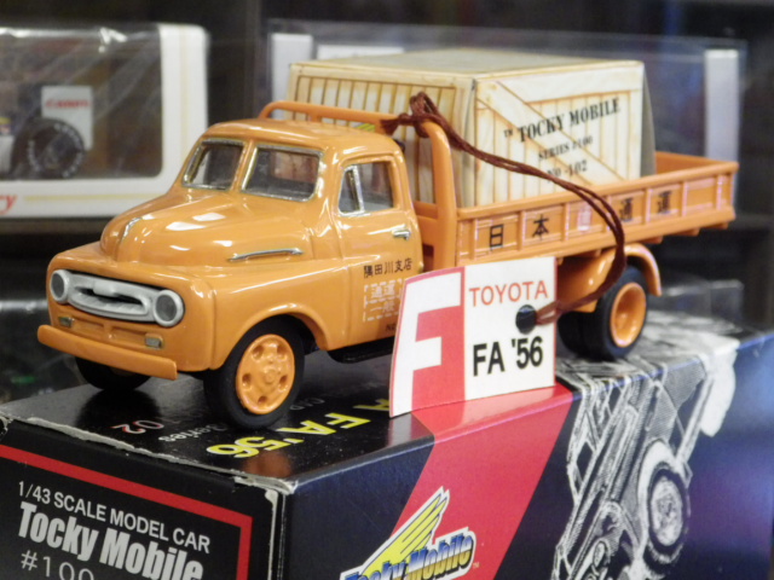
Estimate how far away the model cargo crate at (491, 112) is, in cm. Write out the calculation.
Edge pixels: (287, 99), (645, 78)
Real span ≈ 7.4 cm
Apparent span = √((645 - 287)² + (99 - 78)²) = 359 px
Focal length ≈ 1950 px
Depth = focal length · real span / apparent span = 1950 · 7.4 / 359 = 40.2 cm
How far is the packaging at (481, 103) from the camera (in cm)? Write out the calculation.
Edge pixels: (287, 96), (650, 98)
Real span ≈ 7.5 cm
Apparent span = √((650 - 287)² + (98 - 96)²) = 363 px
Depth = focal length · real span / apparent span = 1950 · 7.5 / 363 = 40.3 cm
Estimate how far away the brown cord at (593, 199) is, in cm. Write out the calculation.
Edge pixels: (422, 91), (572, 312)
Real span ≈ 5.2 cm
Apparent span = √((572 - 422)² + (312 - 91)²) = 267 px
Depth = focal length · real span / apparent span = 1950 · 5.2 / 267 = 38.0 cm
